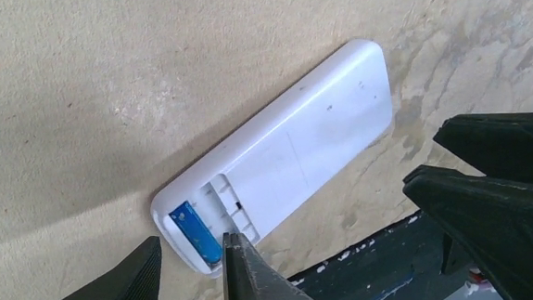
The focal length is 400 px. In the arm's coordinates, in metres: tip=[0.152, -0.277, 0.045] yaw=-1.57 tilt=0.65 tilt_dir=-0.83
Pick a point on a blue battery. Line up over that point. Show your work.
Blue battery: pixel (186, 218)
Where the gripper would land: (169, 209)
Gap right in the picture ≈ 0.007 m
Gap up in the picture ≈ -0.005 m
Picture right, in the arm's axes = (cos(yaw), sin(yaw)) = (cos(-1.57), sin(-1.57)) = (0.001, -1.000)
Picture up, in the arm's axes = (-sin(yaw), cos(yaw)) = (1.000, 0.001)
Move = gap right × picture right + gap up × picture up = 0.007 × (0.001, -1.000) + (-0.005) × (1.000, 0.001) = (-0.005, -0.007) m
Goal = tip + move = (0.152, -0.277) + (-0.005, -0.007) = (0.147, -0.284) m
Length of the move = √((-0.005)² + (-0.007)²) = 0.009 m
Lined up before moving (within 0.02 m)? 0.009 < 0.02, so yes
